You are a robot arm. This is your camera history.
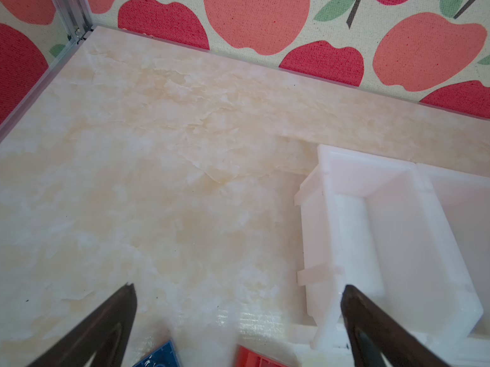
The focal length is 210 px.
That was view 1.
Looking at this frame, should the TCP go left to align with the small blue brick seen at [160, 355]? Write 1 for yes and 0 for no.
1
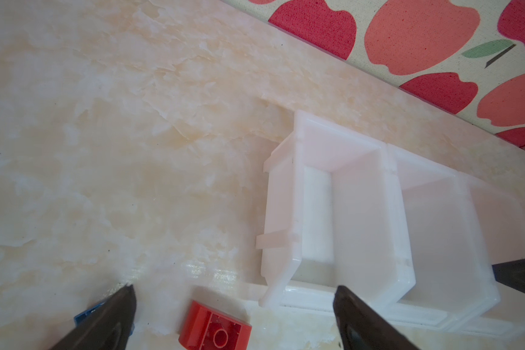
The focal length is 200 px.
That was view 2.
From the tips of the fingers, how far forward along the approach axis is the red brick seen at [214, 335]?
~4.4 cm
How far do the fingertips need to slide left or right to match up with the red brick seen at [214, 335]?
left 1.5 cm
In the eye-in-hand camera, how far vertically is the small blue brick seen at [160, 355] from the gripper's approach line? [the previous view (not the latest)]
down 11.5 cm
